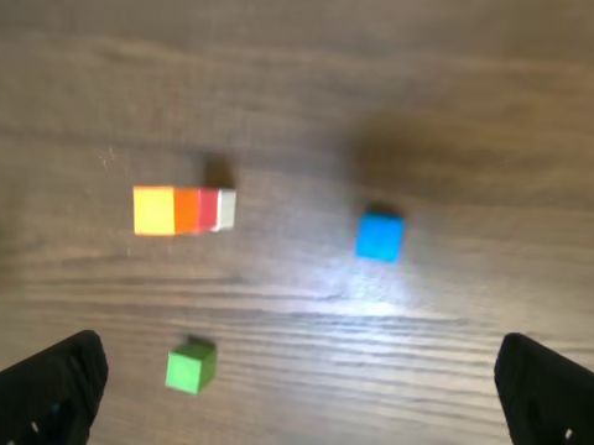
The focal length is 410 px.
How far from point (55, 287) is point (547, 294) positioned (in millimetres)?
375

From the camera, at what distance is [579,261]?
24.4cm

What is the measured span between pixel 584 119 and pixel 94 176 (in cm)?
34.7

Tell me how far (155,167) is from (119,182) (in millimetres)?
35

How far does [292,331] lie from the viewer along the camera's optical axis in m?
0.294

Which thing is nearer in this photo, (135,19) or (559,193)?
(559,193)

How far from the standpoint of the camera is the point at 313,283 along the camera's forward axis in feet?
0.942

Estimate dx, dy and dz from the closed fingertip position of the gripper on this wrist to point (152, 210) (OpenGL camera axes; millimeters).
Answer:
(-83, 38, -131)

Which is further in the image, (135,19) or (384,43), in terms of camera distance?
(135,19)

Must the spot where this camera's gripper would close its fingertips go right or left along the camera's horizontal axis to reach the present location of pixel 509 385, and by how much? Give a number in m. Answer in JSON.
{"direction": "right", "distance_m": 0.047}

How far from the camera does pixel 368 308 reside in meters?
0.279

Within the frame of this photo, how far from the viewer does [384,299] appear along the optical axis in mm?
276

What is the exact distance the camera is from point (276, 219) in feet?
0.953

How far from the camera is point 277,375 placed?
0.983ft

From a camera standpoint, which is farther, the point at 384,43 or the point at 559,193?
the point at 384,43

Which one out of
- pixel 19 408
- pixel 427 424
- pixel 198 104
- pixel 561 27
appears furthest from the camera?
pixel 198 104

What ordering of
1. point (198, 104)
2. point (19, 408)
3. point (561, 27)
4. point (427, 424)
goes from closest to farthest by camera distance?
point (19, 408) → point (561, 27) → point (427, 424) → point (198, 104)

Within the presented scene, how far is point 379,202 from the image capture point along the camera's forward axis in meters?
0.271

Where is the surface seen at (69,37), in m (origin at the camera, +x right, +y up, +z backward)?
(-0.182, 0.148, -0.325)

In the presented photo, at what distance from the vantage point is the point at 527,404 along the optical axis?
0.272ft

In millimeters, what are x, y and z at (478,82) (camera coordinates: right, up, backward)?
(114, 89, -254)

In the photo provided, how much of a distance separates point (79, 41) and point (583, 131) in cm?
36.5

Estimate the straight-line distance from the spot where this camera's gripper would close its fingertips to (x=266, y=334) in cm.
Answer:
20.8

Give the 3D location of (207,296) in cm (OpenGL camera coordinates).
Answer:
(-6.8, -5.6, -30.9)

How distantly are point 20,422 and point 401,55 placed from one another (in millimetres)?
268

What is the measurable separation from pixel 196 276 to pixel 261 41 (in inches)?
7.02

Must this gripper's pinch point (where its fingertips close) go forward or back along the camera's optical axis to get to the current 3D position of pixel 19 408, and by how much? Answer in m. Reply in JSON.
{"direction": "back", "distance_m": 0.027}
